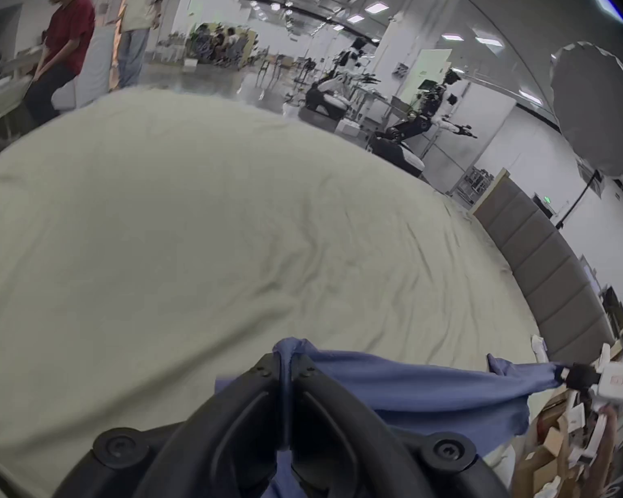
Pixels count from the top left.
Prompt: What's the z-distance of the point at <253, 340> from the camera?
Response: about 21.2 centimeters

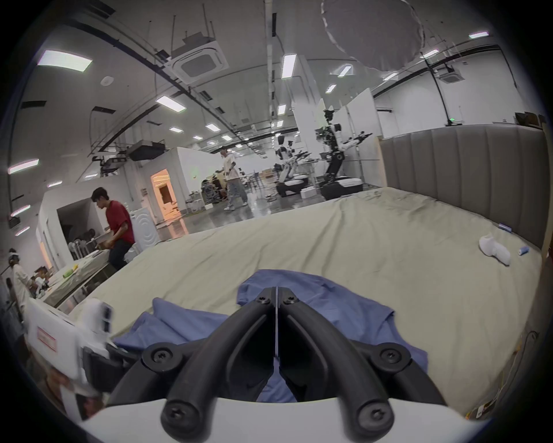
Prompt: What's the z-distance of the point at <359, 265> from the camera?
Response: about 37.4 centimeters

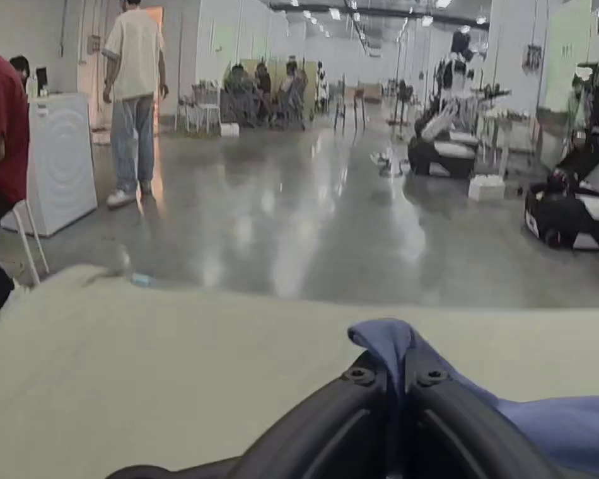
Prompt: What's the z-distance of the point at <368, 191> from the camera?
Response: about 312.2 centimeters

